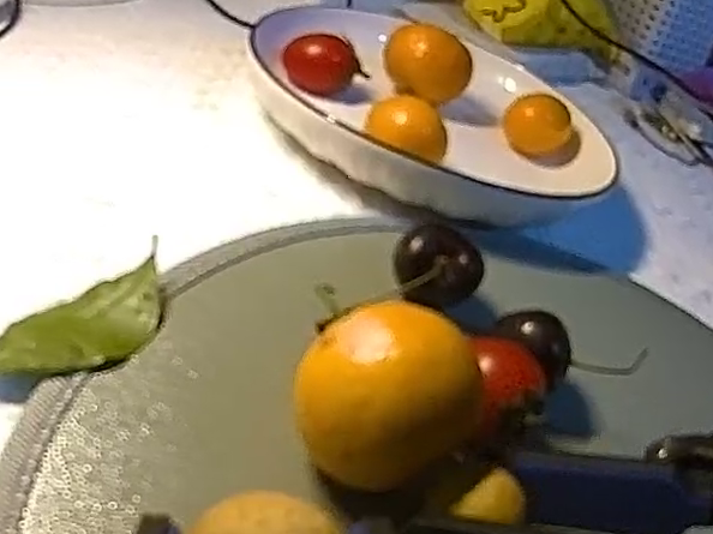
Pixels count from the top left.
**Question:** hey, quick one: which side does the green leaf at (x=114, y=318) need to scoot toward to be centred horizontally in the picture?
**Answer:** Right.

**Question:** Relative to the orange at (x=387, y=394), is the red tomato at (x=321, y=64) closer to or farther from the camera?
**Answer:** Farther.

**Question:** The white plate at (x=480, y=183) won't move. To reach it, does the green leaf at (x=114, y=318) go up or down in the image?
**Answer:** Up.

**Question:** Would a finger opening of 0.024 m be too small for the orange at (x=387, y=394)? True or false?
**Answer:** True.

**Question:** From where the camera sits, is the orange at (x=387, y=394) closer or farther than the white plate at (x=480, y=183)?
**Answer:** Closer.

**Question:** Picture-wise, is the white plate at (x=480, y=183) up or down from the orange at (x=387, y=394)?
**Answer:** Up.

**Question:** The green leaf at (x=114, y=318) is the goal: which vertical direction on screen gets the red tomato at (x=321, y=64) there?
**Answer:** Down.

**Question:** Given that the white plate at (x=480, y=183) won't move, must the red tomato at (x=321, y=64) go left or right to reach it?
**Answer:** Right.

